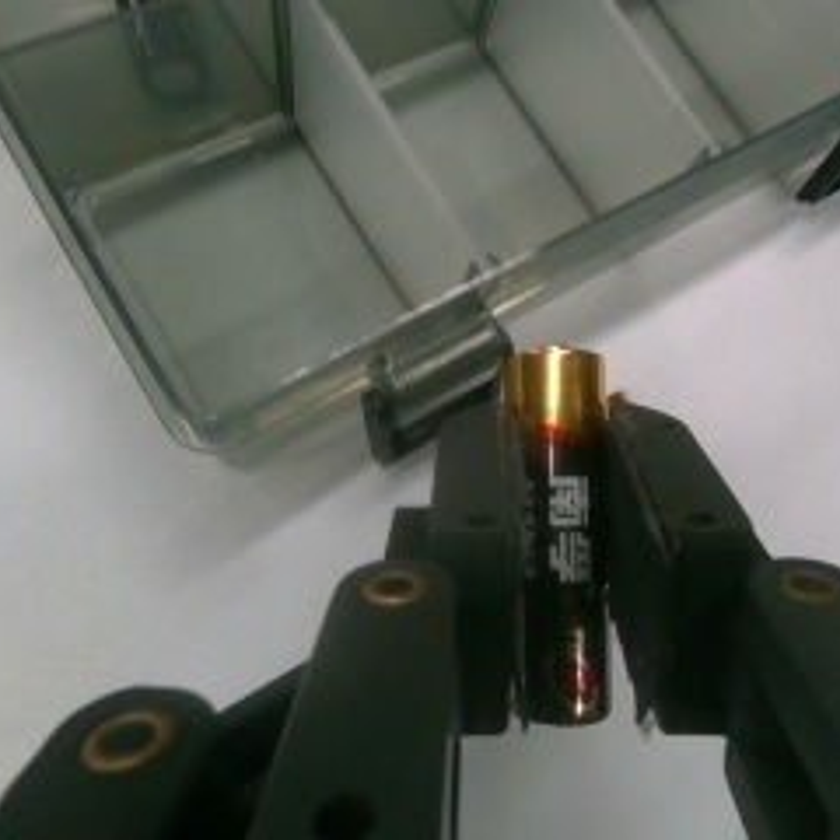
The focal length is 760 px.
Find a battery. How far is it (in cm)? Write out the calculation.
Position in the image: (551, 390)
Edges: (552, 347), (561, 722)
Size in pixels = √((561 - 552)² + (722 - 347)²) = 375 px
Physical size ≈ 4.5 cm
Depth = focal length · physical size / size in pixels = 760 · 4.5 / 375 = 9.1 cm
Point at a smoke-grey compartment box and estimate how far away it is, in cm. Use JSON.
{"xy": [330, 169], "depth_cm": 15.4}
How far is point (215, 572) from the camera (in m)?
0.137
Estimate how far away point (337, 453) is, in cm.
14.7
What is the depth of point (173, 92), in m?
0.135
